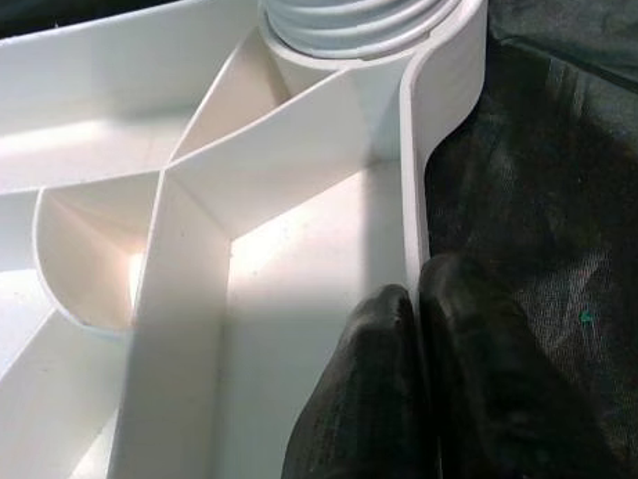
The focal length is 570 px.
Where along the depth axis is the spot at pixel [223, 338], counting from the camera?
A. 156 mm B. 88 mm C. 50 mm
A.
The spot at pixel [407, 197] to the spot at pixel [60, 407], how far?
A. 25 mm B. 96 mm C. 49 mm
B.
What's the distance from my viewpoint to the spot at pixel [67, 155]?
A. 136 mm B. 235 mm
B.
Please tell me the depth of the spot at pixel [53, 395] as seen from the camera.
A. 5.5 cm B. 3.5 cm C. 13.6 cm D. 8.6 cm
C.
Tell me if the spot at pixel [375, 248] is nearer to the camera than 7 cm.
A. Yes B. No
B.
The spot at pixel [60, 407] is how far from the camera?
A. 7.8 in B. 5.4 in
B.
